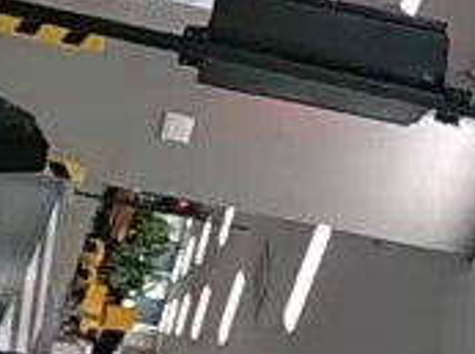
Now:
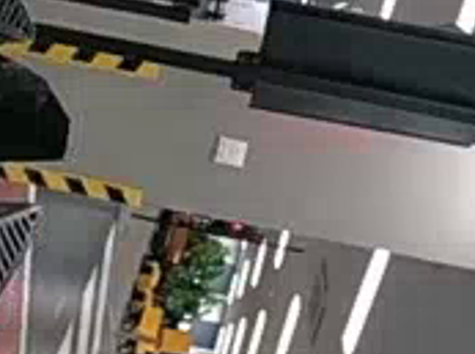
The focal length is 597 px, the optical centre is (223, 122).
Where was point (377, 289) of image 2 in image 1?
[319, 264]
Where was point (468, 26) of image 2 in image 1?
[411, 7]
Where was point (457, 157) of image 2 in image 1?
[397, 136]
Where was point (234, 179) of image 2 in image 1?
[180, 156]
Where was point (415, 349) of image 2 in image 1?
[354, 322]
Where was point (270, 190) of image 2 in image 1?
[216, 167]
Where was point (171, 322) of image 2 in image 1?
[115, 299]
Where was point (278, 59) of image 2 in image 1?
[225, 35]
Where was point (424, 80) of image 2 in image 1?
[367, 60]
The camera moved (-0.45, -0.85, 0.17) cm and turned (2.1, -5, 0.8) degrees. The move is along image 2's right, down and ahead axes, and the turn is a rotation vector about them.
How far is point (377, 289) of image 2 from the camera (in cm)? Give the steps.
Match in image 1: (319, 264)
Lens distortion: small
With the camera's turn undone = (319, 264) rotated by (-2.1, 5, -0.8) degrees = (377, 288)
Parallax in y = 288 - 289 = -1 px, too small to triangulate
Depth: about 478.4 cm
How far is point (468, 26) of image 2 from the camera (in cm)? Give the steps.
Match in image 1: (411, 7)
Lens distortion: small
With the camera's turn undone = (411, 7) rotated by (-2.1, 5, -0.8) degrees = (467, 23)
Parallax in y = 23 - 26 = -3 px, too small to triangulate
Depth: about 408.8 cm
